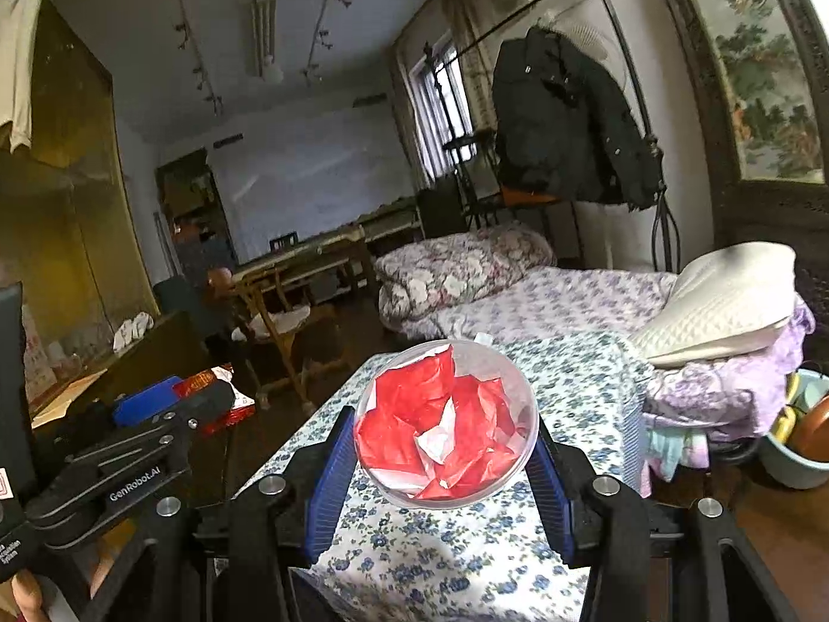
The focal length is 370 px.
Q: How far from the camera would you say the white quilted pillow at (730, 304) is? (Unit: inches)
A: Roughly 20.3 in from the viewpoint.
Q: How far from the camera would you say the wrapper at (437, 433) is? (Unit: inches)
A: Roughly 4.0 in from the viewpoint.
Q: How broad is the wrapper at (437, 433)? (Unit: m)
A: Around 0.046 m, I'd say.
